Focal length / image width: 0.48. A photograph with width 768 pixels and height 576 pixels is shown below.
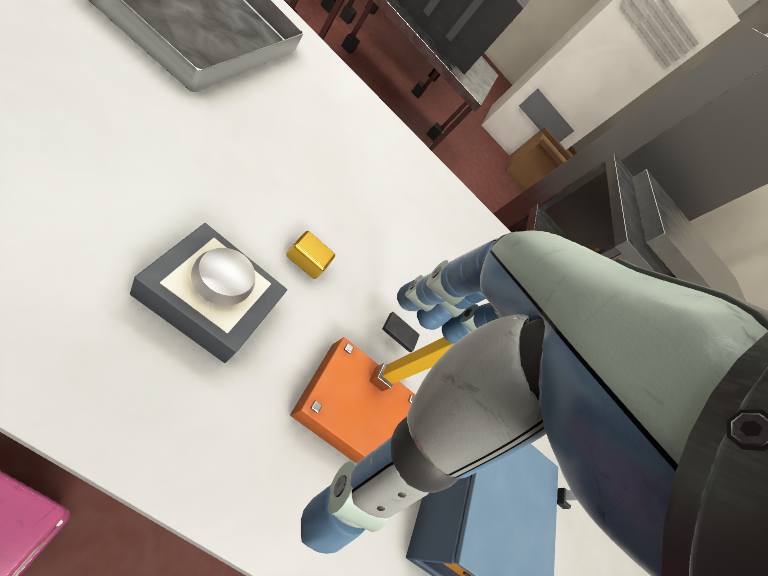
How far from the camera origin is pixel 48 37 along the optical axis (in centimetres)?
50.1

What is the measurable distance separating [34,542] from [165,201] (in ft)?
1.455

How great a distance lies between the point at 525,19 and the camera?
14.363 ft

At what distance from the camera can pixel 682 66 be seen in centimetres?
416.0

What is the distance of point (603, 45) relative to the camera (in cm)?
292.9

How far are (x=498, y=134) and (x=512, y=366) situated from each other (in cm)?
398.2

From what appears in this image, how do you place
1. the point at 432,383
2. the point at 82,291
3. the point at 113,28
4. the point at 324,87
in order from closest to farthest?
the point at 432,383
the point at 82,291
the point at 113,28
the point at 324,87

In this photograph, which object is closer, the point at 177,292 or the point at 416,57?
the point at 177,292

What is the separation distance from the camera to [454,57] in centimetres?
210.4

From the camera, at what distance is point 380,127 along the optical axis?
0.893m

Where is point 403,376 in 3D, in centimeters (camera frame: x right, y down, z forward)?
(2.5, 11.4, 48.9)

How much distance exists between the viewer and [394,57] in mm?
3131

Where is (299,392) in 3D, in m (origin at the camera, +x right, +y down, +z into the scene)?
(-0.110, 0.135, 0.494)

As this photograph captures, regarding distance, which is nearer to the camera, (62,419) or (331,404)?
(62,419)

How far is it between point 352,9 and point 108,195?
3.096 meters

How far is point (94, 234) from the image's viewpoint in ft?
1.415

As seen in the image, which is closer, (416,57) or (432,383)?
(432,383)

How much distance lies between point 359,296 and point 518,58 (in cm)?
518.1

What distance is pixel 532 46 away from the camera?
4516 mm

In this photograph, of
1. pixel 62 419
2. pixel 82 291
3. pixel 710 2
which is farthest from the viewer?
pixel 710 2

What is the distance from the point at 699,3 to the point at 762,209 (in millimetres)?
1584

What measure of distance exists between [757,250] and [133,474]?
9.029ft

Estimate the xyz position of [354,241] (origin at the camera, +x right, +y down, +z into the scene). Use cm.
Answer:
(-5.2, -8.2, 67.5)
